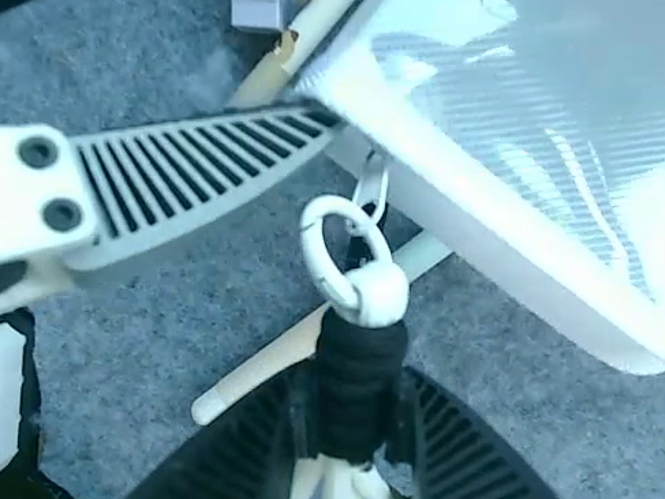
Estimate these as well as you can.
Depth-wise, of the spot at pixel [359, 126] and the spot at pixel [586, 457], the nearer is the spot at pixel [359, 126].
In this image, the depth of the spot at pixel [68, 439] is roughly 9.8 inches.
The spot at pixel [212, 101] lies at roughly 8.8 inches from the camera.
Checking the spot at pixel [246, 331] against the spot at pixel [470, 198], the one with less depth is the spot at pixel [470, 198].
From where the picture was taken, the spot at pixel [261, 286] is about 9.2 inches away.
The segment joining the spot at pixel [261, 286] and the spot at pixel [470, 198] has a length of 4.5 inches.
